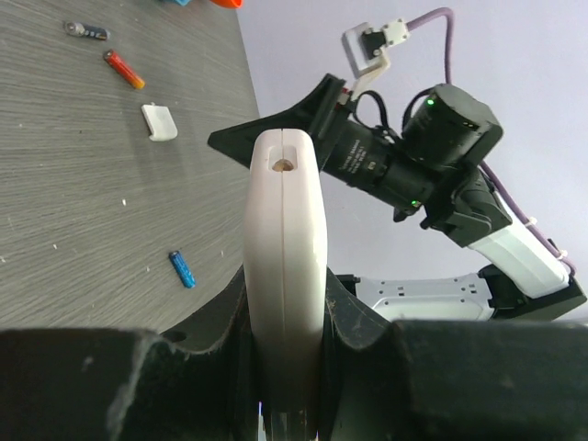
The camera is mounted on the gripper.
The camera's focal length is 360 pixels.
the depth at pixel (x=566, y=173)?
73.3cm

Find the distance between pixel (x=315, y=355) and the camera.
8.6cm

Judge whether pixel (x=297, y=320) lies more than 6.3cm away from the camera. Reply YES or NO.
YES

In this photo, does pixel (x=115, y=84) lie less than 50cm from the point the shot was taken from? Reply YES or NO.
YES

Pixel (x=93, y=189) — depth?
27.1cm

